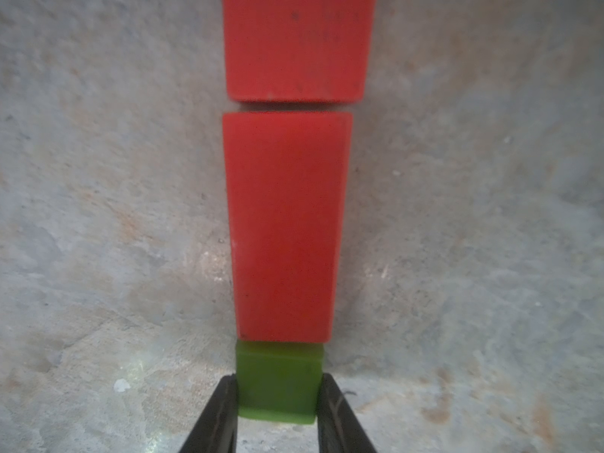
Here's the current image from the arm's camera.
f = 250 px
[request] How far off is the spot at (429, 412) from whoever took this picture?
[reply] It's roughly 11.0 centimetres from the lens.
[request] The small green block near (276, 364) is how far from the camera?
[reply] 8.3 centimetres.
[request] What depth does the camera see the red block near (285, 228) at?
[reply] The depth is 6.5 centimetres.
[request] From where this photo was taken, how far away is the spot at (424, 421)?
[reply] About 11.1 centimetres.
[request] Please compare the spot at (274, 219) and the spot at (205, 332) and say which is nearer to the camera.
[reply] Should be the spot at (274, 219).
